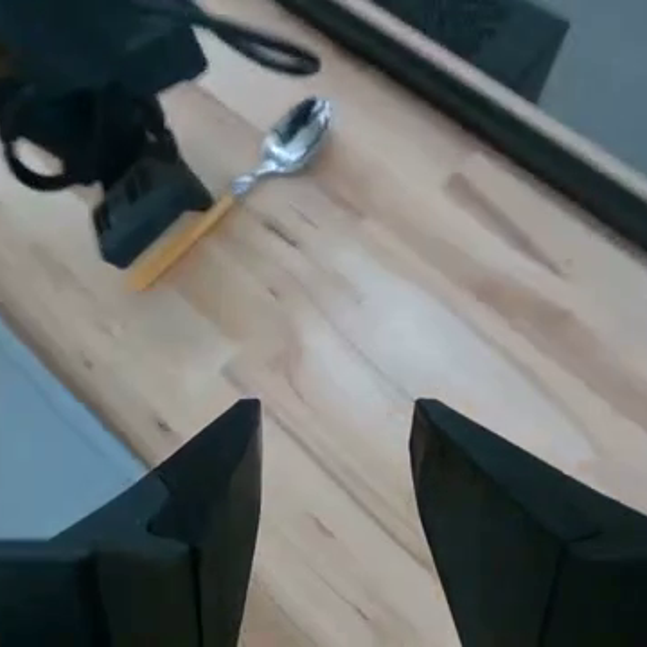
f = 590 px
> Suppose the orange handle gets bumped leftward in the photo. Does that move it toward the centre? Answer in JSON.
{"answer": "no"}
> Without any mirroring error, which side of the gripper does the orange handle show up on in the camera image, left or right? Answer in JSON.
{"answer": "left"}
